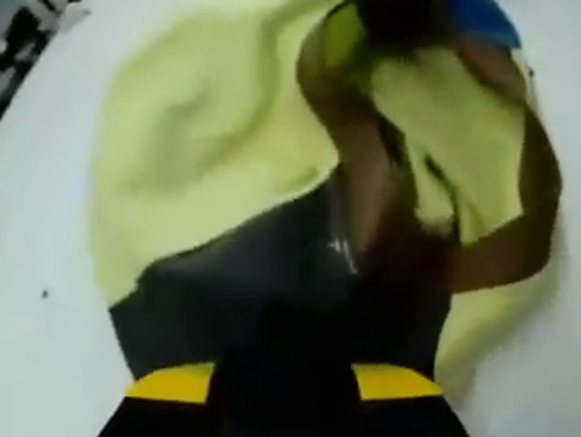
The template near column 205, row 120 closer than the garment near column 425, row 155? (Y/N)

N.

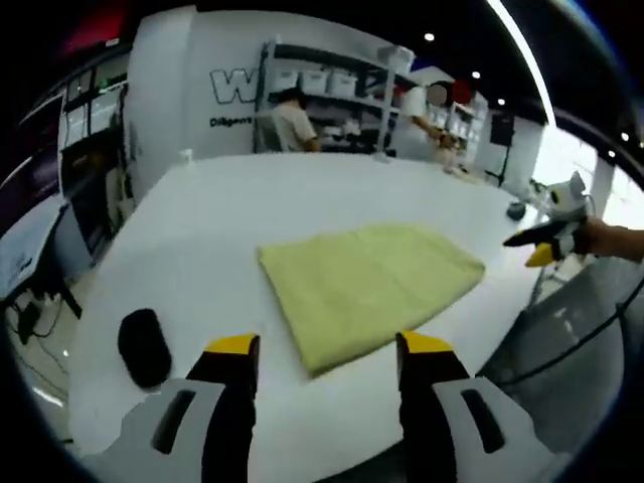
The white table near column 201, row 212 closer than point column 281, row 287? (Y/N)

N.

